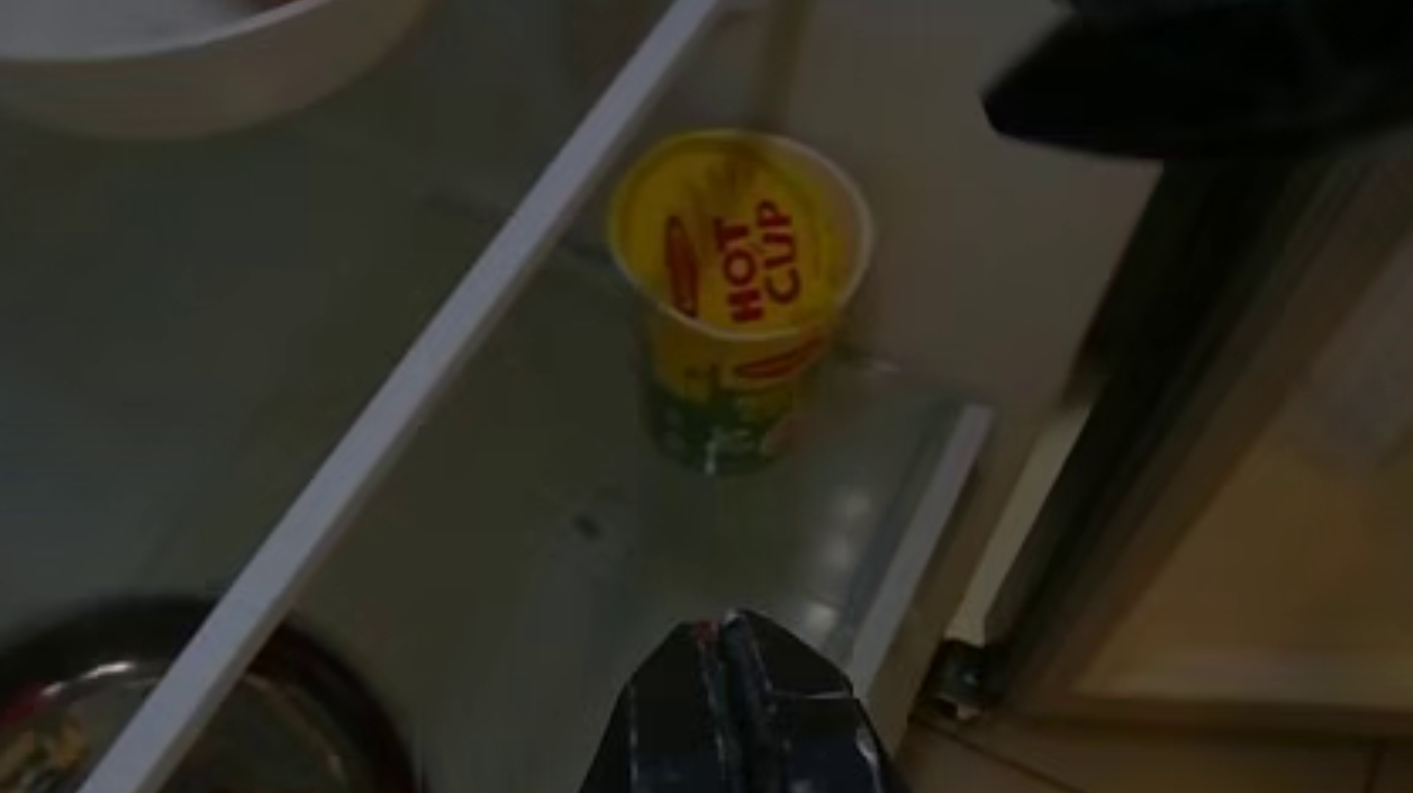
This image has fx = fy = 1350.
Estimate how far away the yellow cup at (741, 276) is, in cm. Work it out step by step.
True span ≈ 11.4 cm
Opposite edges: (741, 133), (741, 470)
Apparent span = 470 - 133 = 337 px
Distance = focal length · true span / apparent span = 1350 · 11.4 / 337 = 45.7 cm
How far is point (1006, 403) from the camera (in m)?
0.51
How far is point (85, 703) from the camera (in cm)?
41.9
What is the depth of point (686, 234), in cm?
43.7
